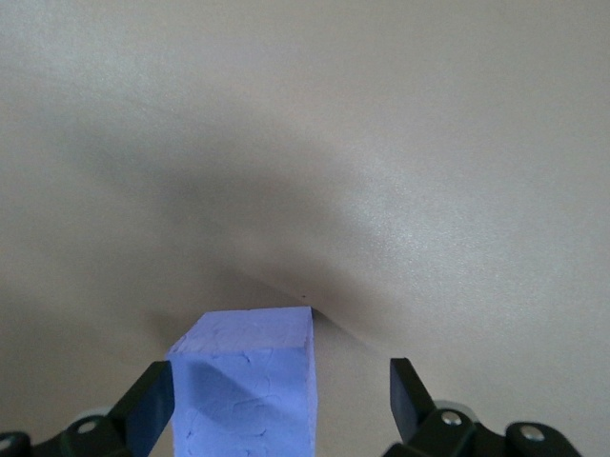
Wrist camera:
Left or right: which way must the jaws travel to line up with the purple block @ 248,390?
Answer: left
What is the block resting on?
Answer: The block is resting on a plain, light greyish-beige surface.
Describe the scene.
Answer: A bluish-purple block with a creased, cracked-looking surface sits on a plain, light greyish-beige surface. Two black gripper fingers reach in from the bottom corners, one on either side of the block. Soft shadows and a faint sheen fall across the otherwise empty surface.
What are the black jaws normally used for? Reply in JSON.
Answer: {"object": "black gripper jaws", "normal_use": "grasping and holding objects"}
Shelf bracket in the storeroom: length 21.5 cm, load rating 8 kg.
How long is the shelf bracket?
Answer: The shelf bracket is 21.5 cm long.
